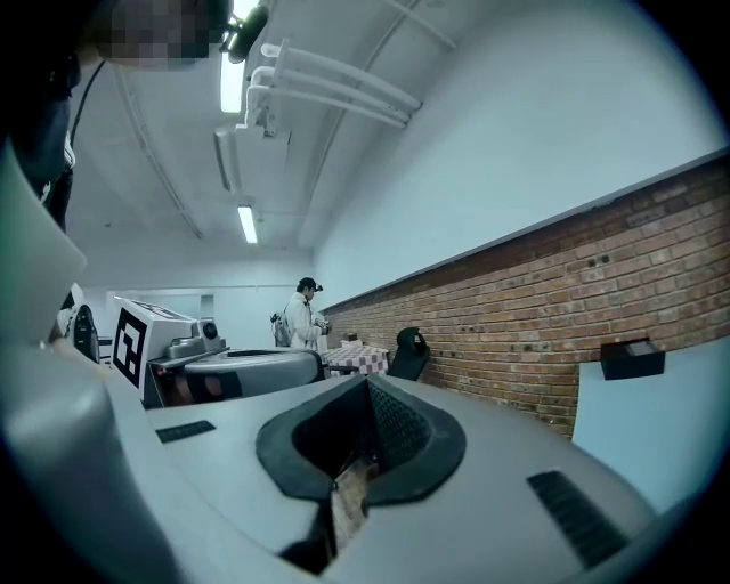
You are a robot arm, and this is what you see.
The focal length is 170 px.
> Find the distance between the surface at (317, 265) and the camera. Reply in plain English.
Approximately 3.95 m.
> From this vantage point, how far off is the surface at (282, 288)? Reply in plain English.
It's about 3.89 m away.
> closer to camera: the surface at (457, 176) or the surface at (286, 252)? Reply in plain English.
I'd say the surface at (457, 176).
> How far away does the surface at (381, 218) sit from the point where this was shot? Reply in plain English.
1.62 m or so.
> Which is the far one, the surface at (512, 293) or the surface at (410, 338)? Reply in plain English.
the surface at (410, 338)
